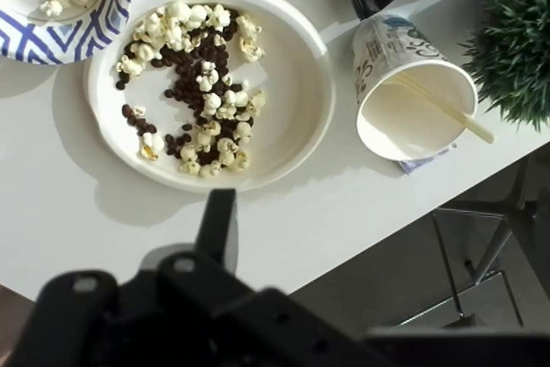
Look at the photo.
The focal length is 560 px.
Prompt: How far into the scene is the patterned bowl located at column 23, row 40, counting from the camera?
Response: 44.7 centimeters

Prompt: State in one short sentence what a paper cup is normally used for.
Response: It is normally used for holding drinks.

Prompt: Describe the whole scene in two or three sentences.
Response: A black gripper reaches over a white table holding a white plate of popcorn mixed with small dark brown pieces. A tipped paper cup with a pale stick in it lies to the right, next to a green plant. Part of a blue-and-white patterned dish shows at the top left, and metal furniture legs are visible below the table.

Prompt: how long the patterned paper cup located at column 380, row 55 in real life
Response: 12.8 centimeters

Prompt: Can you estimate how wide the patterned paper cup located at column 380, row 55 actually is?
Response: 8.5 centimeters

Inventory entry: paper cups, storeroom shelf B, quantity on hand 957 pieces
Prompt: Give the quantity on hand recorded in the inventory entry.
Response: 957 pieces

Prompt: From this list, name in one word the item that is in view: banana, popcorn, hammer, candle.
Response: Popcorn

